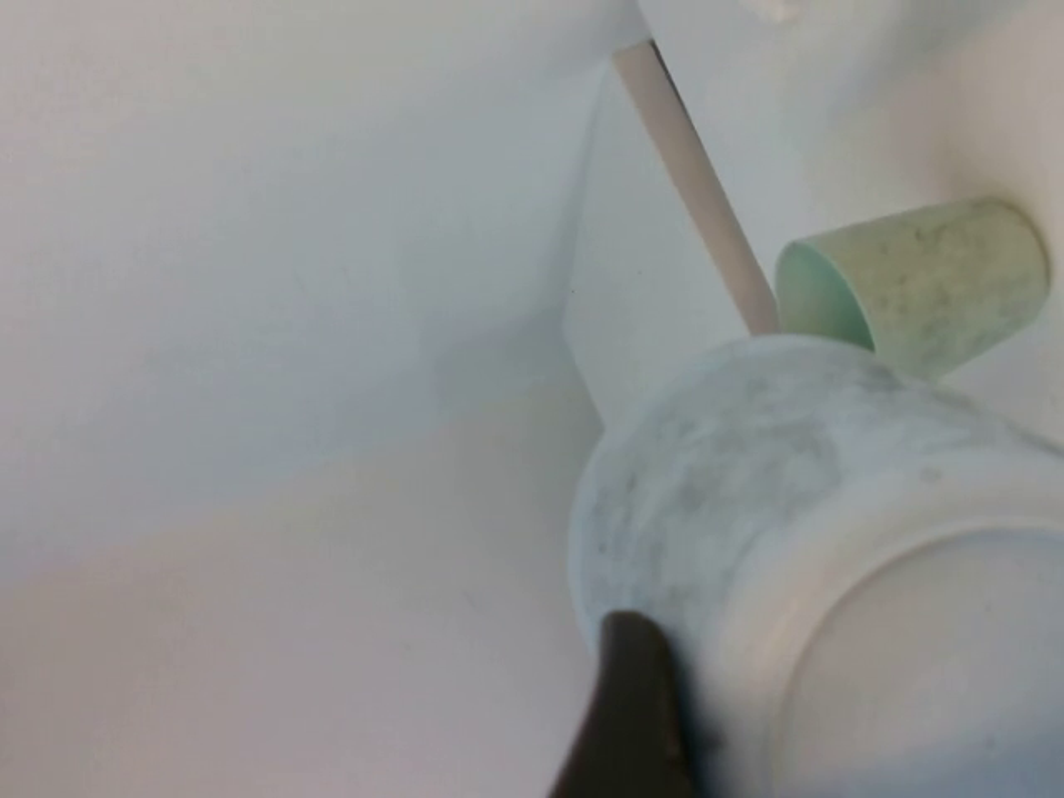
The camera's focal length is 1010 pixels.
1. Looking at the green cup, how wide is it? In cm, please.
Approx. 5.7 cm.
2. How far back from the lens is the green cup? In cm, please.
Approx. 33.1 cm.
